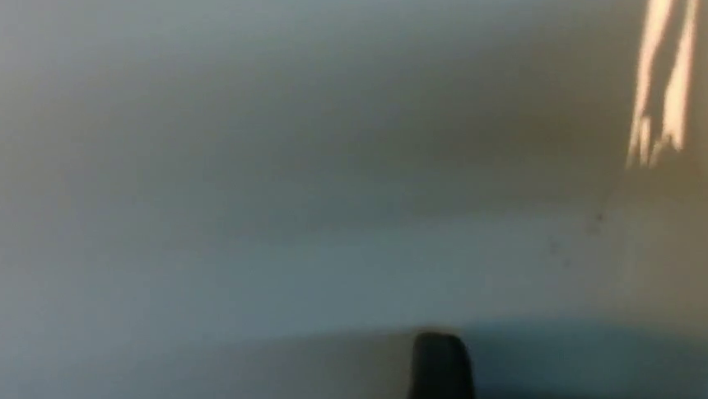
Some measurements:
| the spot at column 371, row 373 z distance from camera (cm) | 11.5 |
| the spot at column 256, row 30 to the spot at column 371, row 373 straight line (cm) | 5.4 |
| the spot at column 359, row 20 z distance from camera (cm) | 10.5 |
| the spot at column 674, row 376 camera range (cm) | 11.0 |
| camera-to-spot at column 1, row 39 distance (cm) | 11.2 |
